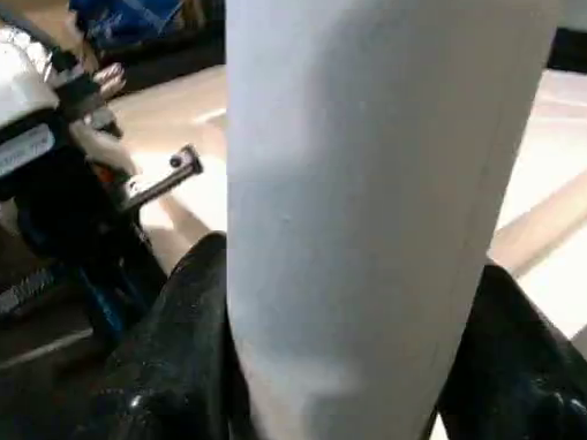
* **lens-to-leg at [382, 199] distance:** 5 cm
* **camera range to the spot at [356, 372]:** 7 cm
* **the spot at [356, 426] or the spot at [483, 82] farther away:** the spot at [356, 426]
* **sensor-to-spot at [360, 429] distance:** 7 cm
